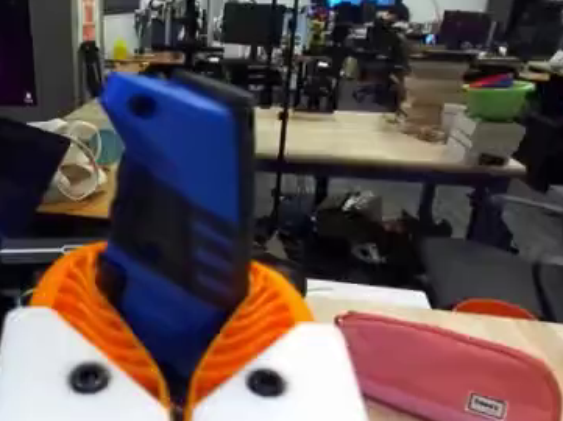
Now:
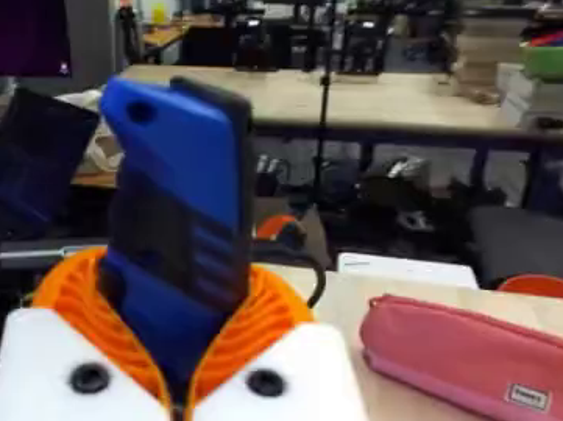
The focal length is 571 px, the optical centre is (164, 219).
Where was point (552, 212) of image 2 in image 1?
[495, 244]
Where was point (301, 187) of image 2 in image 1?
[261, 220]
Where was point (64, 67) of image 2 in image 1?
[29, 97]
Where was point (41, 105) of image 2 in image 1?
[9, 130]
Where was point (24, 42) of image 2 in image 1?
out of view
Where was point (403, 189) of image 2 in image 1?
[357, 222]
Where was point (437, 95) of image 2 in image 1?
[387, 132]
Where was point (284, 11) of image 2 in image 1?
[241, 51]
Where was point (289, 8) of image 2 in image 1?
[246, 48]
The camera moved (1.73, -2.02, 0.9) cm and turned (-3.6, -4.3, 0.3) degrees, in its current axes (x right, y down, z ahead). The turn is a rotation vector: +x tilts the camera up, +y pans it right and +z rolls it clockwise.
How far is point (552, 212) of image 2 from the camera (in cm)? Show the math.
In image 1: (495, 244)
Lens distortion: small
With the camera's turn undone = (495, 244) rotated by (3.6, 4.3, -0.3) degrees = (555, 206)
Parallax in y = 206 - 212 = -6 px, too small to triangulate
Estimated depth: about 188.1 cm
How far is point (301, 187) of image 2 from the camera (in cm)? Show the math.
In image 1: (261, 220)
Lens distortion: small
With the camera's turn undone = (261, 220) rotated by (3.6, 4.3, -0.3) degrees = (306, 183)
Parallax in x = 306 - 301 = 5 px, too small to triangulate
Estimated depth: about 287.0 cm
